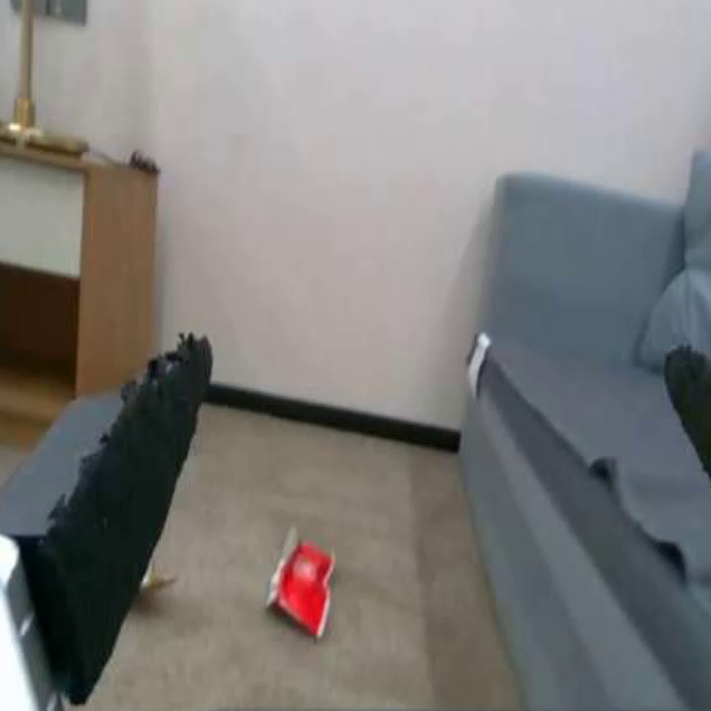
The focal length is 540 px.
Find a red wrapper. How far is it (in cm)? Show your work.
Pixel: (302, 589)
Edge pixels: (275, 572), (330, 593)
Size in pixels = √((330 - 275)² + (593 - 572)²) = 59 px
Actual size ≈ 9.6 cm
Depth = focal length × actual size / size in pixels = 540 × 9.6 / 59 = 87.9 cm
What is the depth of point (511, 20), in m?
1.35
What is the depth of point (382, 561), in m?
1.00
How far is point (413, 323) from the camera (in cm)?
145.4
